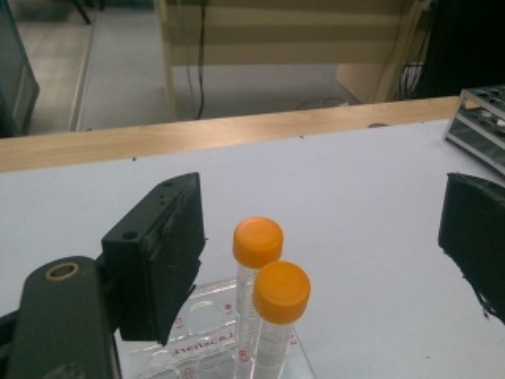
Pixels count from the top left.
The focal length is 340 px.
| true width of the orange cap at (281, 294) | 2.0 cm |
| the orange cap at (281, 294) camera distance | 12.2 cm |
